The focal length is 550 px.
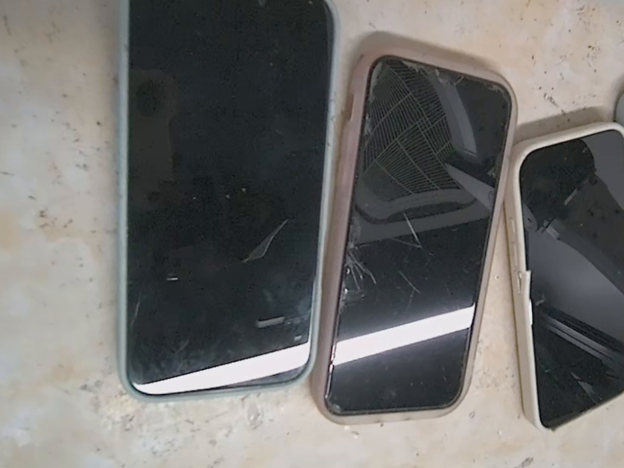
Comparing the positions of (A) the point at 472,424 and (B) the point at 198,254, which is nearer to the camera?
(B) the point at 198,254

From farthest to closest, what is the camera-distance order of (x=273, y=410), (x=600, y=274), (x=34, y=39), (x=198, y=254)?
(x=600, y=274), (x=273, y=410), (x=198, y=254), (x=34, y=39)

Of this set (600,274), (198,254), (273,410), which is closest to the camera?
(198,254)

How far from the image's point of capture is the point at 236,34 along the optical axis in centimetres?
20.4

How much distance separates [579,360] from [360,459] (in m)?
0.127

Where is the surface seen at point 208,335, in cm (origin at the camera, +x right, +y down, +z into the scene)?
(-3.7, 3.7, 22.5)

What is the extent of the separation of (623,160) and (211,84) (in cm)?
20.6

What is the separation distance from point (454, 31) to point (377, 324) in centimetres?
12.6

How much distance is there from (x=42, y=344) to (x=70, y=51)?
0.314ft

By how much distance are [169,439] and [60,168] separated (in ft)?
0.351

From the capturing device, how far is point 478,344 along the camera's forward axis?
0.266 metres

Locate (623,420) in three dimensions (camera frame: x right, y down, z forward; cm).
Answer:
(19.3, 10.8, 31.5)

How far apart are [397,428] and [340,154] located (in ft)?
0.419

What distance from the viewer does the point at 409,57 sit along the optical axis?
0.225 meters

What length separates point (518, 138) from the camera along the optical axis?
0.839ft

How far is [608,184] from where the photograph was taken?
265 millimetres

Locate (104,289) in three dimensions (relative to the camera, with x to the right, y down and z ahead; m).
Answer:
(-0.073, 0.019, 0.218)

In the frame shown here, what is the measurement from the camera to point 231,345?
22.8cm

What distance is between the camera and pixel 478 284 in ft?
0.837

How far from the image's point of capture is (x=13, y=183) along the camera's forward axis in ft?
0.662

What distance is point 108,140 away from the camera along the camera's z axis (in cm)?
20.8

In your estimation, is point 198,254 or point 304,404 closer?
point 198,254

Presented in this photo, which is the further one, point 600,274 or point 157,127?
point 600,274
